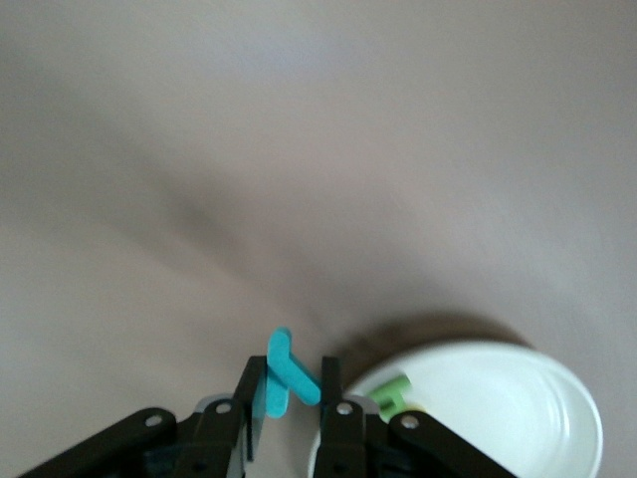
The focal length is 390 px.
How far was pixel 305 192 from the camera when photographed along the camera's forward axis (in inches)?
8.52

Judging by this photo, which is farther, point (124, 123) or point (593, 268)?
point (593, 268)

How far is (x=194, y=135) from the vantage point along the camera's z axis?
0.203 m

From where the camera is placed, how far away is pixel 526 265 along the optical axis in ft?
0.782

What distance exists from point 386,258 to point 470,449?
140 mm

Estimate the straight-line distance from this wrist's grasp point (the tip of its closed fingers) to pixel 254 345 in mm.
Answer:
89

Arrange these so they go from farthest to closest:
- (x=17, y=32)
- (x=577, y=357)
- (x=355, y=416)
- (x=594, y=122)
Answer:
1. (x=577, y=357)
2. (x=594, y=122)
3. (x=17, y=32)
4. (x=355, y=416)

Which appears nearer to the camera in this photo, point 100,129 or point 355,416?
point 355,416

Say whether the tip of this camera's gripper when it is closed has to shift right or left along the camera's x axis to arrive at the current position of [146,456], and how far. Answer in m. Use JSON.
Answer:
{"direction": "left", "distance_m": 0.035}

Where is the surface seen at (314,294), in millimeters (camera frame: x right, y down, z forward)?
(-4, 33, 237)

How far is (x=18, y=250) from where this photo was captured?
0.715 feet

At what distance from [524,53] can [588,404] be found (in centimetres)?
21.8

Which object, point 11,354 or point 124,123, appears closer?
point 124,123

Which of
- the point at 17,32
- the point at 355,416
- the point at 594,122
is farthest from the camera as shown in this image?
the point at 594,122

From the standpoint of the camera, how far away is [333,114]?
0.204 meters

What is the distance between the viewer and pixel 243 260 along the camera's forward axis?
228 millimetres

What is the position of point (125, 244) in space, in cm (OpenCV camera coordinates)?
(-11.2, 0.2, 22.0)

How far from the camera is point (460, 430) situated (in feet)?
0.888

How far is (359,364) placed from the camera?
0.254 metres

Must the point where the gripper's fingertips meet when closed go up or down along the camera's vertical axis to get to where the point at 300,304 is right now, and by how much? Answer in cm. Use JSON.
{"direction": "up", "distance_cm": 2.0}

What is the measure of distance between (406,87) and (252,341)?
175 millimetres

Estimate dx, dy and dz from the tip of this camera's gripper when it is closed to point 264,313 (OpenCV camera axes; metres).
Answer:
(-0.024, -0.015, 0.075)

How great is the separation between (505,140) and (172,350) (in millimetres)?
236

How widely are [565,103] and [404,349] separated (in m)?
0.172

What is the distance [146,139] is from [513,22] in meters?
0.199

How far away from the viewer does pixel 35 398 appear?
25.1 centimetres

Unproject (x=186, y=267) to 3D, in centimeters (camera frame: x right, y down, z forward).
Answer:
(-7.9, 1.6, 22.7)
